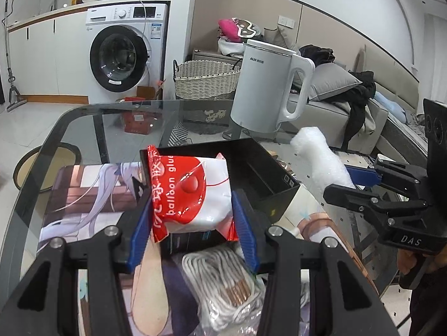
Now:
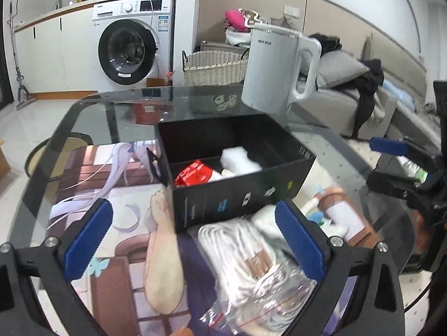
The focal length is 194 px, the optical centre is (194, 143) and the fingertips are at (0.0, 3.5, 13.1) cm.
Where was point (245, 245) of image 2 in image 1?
[226, 273]
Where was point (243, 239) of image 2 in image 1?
[224, 268]
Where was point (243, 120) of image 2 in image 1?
[230, 144]
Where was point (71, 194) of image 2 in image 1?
[59, 217]
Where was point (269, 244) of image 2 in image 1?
[249, 273]
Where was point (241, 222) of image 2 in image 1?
[222, 251]
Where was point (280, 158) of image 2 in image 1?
[265, 184]
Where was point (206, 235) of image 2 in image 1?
[189, 263]
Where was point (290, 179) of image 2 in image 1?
[273, 207]
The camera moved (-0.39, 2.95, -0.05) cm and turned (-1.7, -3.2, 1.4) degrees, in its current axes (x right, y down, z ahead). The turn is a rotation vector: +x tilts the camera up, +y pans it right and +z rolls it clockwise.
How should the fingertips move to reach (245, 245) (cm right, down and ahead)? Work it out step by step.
Same point in image 1: (226, 273)
Lens distortion: too large to triangulate
Depth by eye ~ 15.7 cm
Right of the camera ~ 4.7 cm
Down from the camera ~ 9.4 cm
Offset = (right, down, depth) - fingertips = (4.7, 9.4, 15.7) - (0.0, 3.5, 13.1) = (4.7, 5.9, 2.6) cm
Is that point where the fingertips would close? no
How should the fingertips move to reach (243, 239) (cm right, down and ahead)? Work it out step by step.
Same point in image 1: (224, 268)
Lens distortion: too large to triangulate
Depth by eye ~ 16.4 cm
Right of the camera ~ 4.7 cm
Down from the camera ~ 9.2 cm
Offset = (right, down, depth) - fingertips = (4.7, 9.2, 16.4) - (0.0, 3.5, 13.1) = (4.7, 5.7, 3.3) cm
Is that point where the fingertips would close? no
